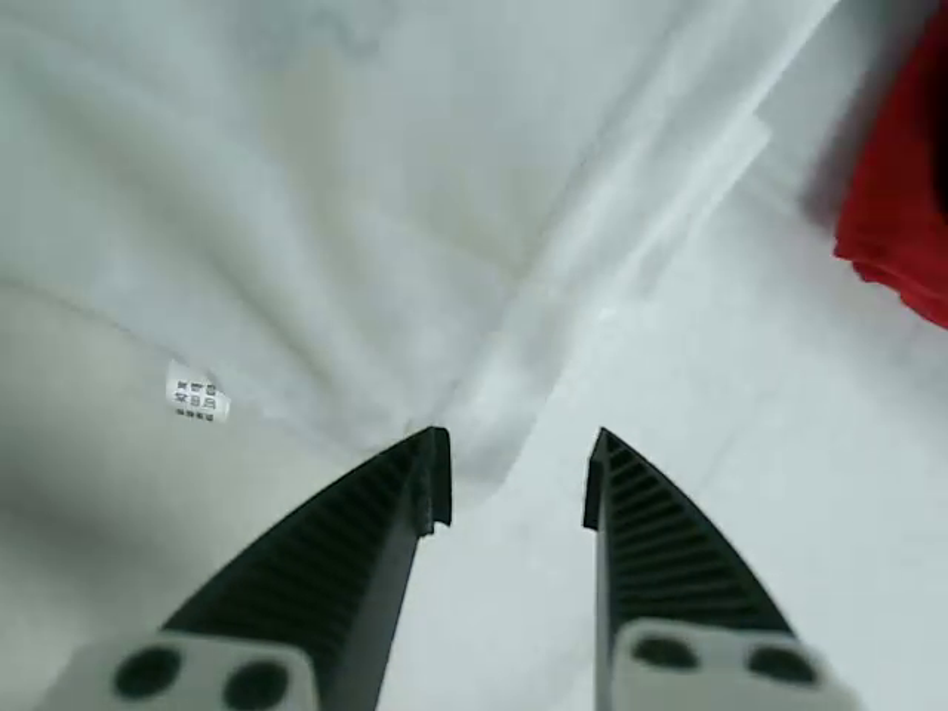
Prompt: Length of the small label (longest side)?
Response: 1.8 centimeters

